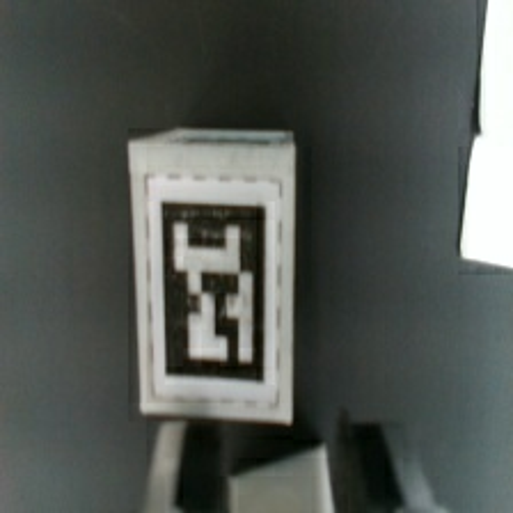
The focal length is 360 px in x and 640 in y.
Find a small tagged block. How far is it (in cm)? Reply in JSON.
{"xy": [211, 211], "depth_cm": 6.7}
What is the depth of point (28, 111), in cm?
9.8
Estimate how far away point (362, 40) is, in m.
0.089
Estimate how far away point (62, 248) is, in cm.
10.2
